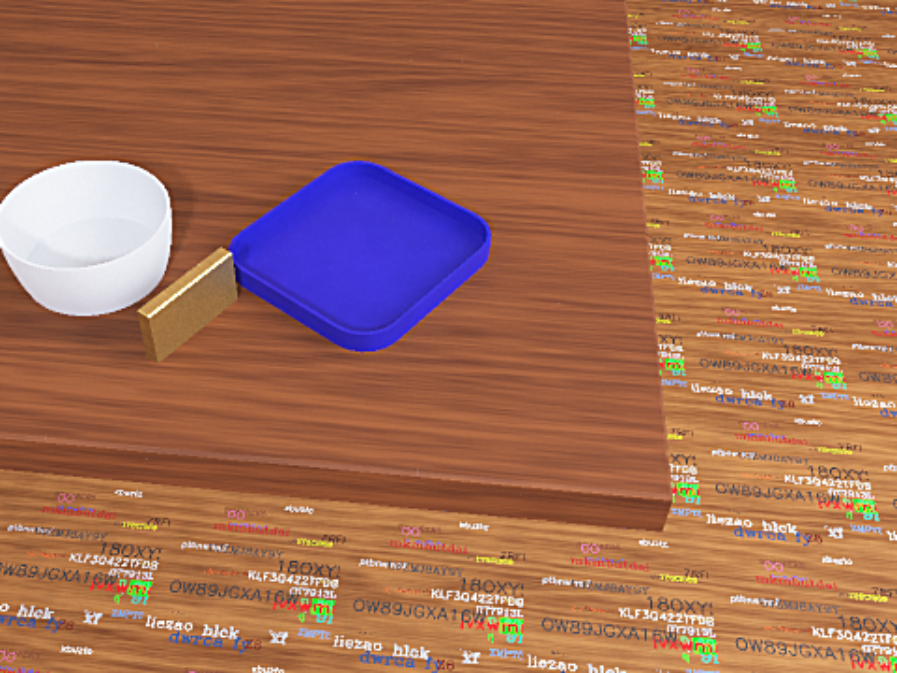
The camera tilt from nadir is 44 degrees.
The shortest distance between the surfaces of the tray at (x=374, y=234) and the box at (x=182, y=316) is 0.4 in.
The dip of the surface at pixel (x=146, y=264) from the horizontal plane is 83 degrees.
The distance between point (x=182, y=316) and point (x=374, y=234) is 5.2 in.
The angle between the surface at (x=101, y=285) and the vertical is 7 degrees.
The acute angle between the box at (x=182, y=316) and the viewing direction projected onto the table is 32 degrees.
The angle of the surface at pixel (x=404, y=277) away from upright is 90 degrees.
